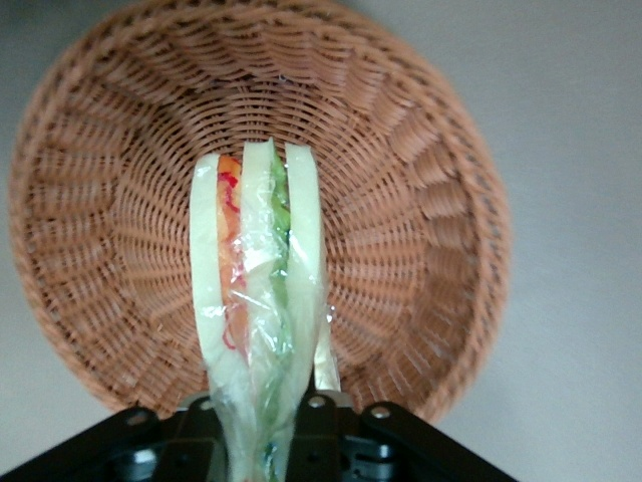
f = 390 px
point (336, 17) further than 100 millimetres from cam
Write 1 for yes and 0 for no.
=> 1
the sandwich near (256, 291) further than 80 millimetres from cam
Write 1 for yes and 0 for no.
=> 1
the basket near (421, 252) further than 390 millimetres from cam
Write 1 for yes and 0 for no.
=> 0
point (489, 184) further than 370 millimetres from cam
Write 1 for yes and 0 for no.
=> 0
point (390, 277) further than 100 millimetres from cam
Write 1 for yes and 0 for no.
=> 1
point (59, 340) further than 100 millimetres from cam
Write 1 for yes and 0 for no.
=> 1
